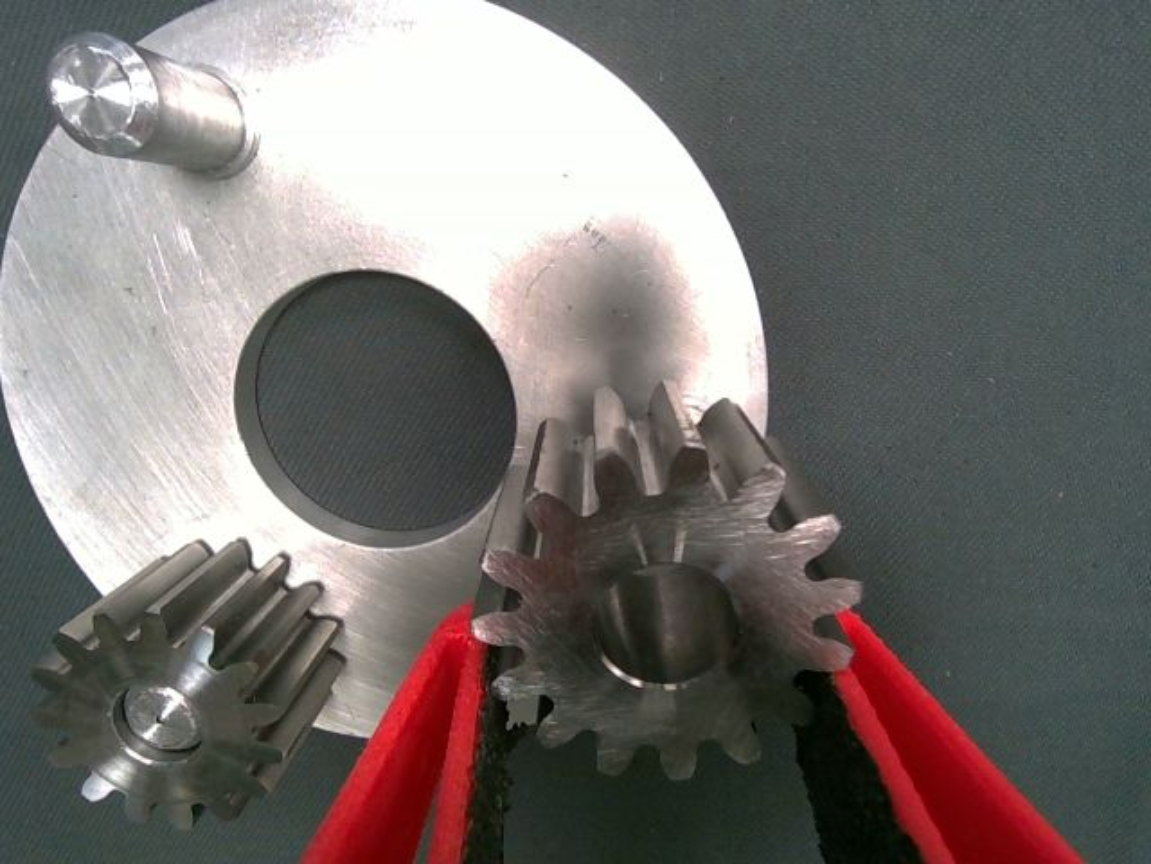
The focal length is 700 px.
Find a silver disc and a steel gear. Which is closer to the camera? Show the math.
Silver disc: at (445, 144), depth ~ 11.0 cm
Steel gear: at (666, 616), depth ~ 7.3 cm
Depths: 7.3 < 11.0
Closer: steel gear
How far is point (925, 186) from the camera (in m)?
0.116
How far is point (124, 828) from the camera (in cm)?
16.0
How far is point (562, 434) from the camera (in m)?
0.101
